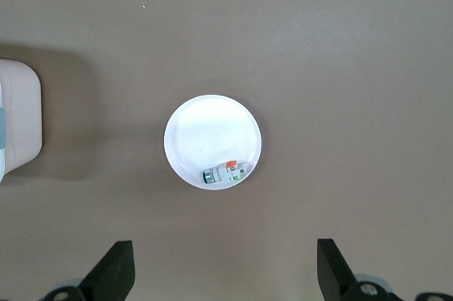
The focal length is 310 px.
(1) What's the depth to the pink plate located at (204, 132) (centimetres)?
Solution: 59.8 centimetres.
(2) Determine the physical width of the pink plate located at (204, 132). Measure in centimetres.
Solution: 18.3 centimetres.
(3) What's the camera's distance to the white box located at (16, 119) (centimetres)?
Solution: 51.6 centimetres.
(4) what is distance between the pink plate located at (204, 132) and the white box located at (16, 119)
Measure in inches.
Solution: 12.5 inches.
